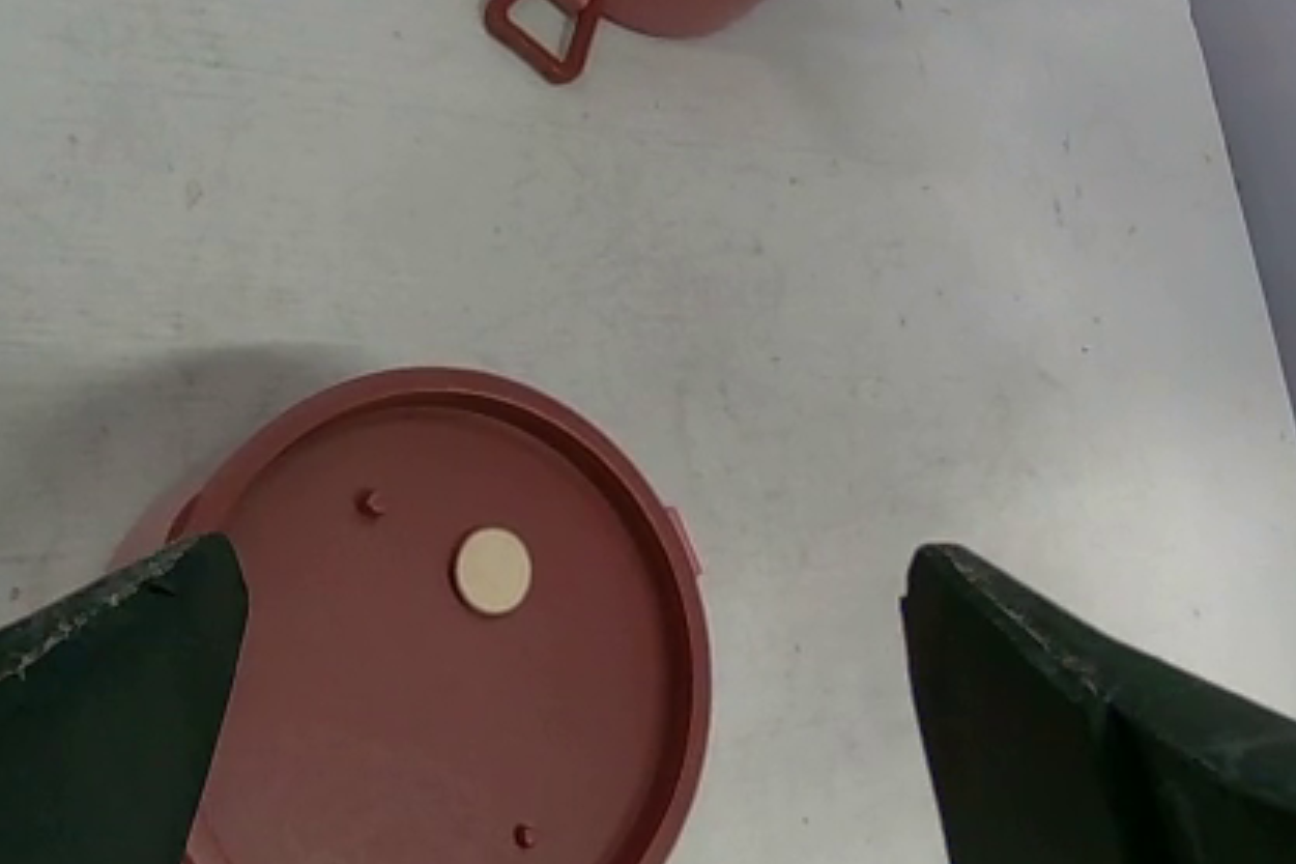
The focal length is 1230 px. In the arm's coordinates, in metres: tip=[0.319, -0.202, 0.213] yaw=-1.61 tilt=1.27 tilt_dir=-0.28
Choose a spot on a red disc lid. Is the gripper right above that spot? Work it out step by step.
Red disc lid: pixel (458, 759)
Going straight down, the gripper lands at: (115, 690)
Gap right in the picture ≈ 0.064 m
Gap up in the picture ≈ -0.018 m
Picture right, in the arm's axes = (cos(yaw), sin(yaw)) = (cos(-1.61), sin(-1.61)) = (-0.039, -0.999)
Picture up, in the arm's axes = (-sin(yaw), cos(yaw)) = (0.999, -0.039)
Move = gap right × picture right + gap up × picture up = 0.064 × (-0.039, -0.999) + (-0.018) × (0.999, -0.039) = (-0.020, -0.063) m
Goal = tip + move = (0.319, -0.202) + (-0.020, -0.063) = (0.299, -0.265) m
Distance to move = √((-0.020)² + (-0.063)²) = 0.066 m
Lined up (within 0.02 m)? 0.066 ≥ 0.02, so no
